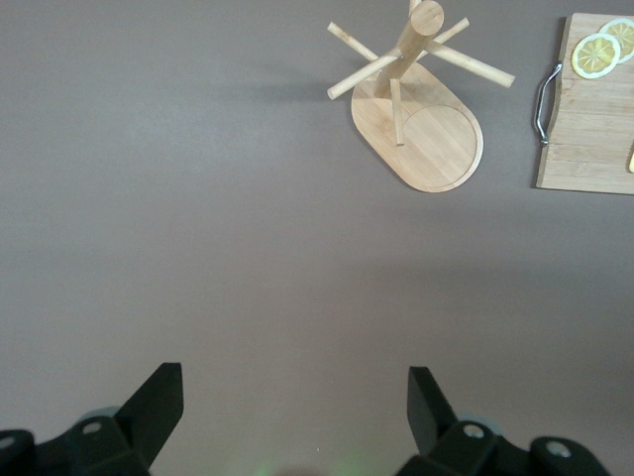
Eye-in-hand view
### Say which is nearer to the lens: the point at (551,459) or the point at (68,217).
the point at (551,459)

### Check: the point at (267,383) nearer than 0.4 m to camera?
no

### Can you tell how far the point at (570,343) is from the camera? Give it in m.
0.634 m

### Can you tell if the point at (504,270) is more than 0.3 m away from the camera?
yes

